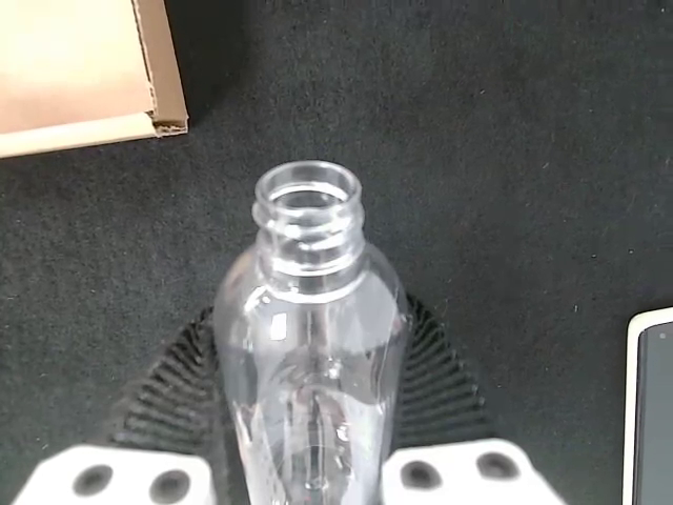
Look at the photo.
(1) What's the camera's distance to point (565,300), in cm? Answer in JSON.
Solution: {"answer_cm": 23.2}
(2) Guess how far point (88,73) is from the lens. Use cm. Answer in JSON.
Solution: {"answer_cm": 18.9}
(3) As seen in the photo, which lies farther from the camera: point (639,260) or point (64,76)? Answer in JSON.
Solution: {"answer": "point (639,260)"}
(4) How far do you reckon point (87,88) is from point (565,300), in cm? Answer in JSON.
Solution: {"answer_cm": 23.2}
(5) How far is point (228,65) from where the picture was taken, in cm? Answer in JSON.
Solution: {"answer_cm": 19.4}
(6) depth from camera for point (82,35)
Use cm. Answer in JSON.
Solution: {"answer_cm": 18.6}
